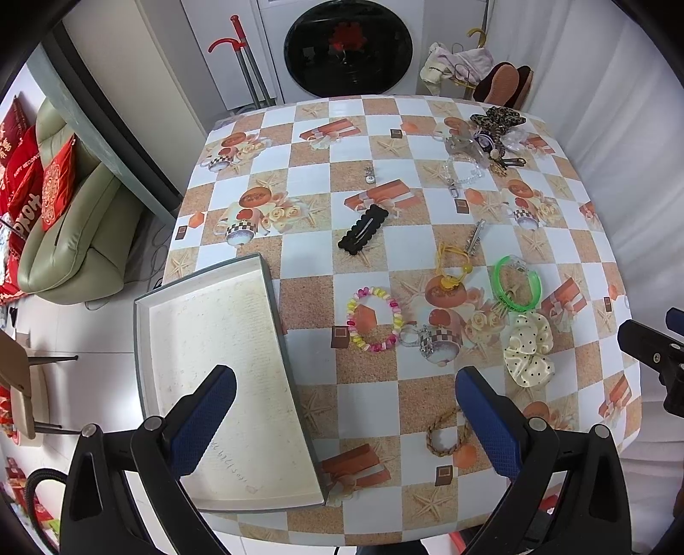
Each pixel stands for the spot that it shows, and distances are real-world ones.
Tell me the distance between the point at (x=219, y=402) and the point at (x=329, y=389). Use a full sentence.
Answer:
Going straight from the point at (x=219, y=402) to the point at (x=329, y=389) covers 20.2 centimeters.
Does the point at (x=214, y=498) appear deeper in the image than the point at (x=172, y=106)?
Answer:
no
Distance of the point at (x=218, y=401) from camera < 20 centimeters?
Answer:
yes
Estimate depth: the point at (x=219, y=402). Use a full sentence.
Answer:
The picture puts the point at (x=219, y=402) at a depth of 8.8 centimeters.
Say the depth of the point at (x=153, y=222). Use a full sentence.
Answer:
The z-distance from the camera to the point at (x=153, y=222) is 108.5 centimeters.
